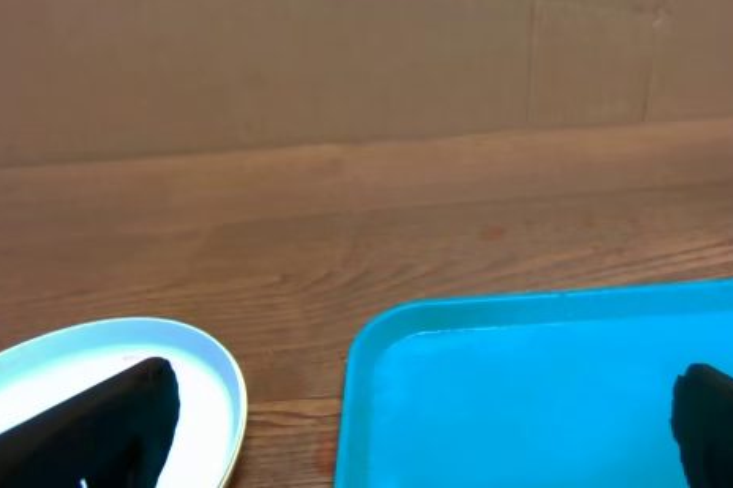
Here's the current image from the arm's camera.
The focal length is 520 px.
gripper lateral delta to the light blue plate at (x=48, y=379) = 0.22 meters left
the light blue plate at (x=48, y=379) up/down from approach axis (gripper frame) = 0.15 meters down
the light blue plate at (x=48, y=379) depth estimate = 0.30 meters
